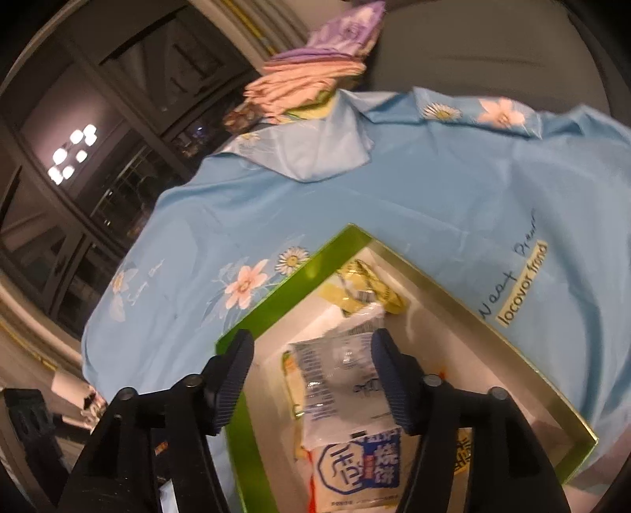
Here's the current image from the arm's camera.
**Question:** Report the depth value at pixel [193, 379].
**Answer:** roughly 3.0 inches

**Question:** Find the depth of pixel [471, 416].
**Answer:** roughly 2.3 inches

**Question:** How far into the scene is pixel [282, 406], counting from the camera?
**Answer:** roughly 8.8 inches

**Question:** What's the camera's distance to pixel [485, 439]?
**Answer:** roughly 1.9 inches

